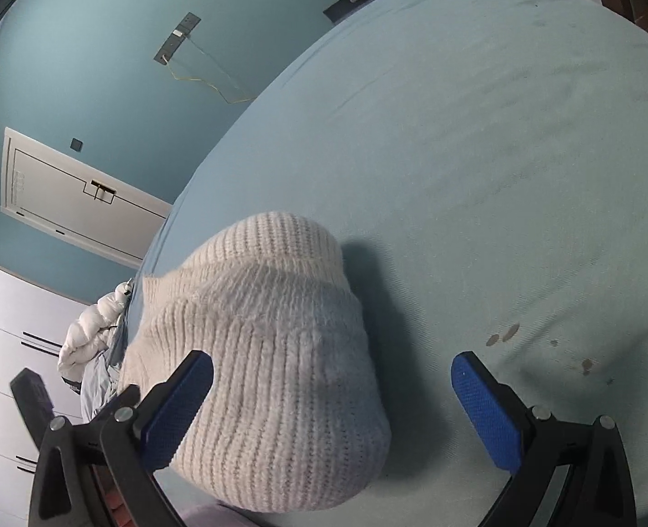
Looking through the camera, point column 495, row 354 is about 12.2 centimetres away.
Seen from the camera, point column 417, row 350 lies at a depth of 15.3 centimetres.
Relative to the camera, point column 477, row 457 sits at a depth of 10.4 centimetres.
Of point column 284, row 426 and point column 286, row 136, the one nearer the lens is point column 284, row 426.
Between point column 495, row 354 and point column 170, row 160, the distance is 202.5 centimetres.
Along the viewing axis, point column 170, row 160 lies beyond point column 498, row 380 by 150.4 centimetres.
